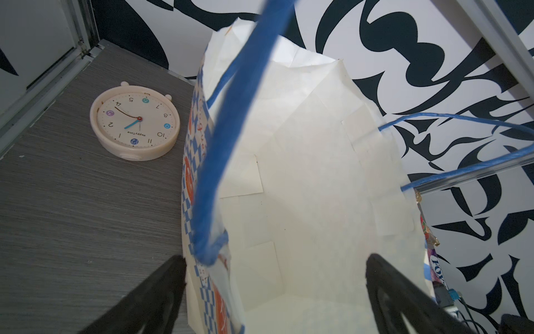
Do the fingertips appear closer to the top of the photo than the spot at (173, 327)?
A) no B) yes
B
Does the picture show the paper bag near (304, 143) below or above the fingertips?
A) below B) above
B
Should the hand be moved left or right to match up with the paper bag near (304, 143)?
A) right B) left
A
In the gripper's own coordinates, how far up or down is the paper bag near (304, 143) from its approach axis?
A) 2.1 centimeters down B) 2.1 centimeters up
A
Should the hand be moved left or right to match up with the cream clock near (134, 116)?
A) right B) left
B
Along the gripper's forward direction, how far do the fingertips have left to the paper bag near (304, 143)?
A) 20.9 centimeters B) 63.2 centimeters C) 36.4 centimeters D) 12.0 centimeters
A
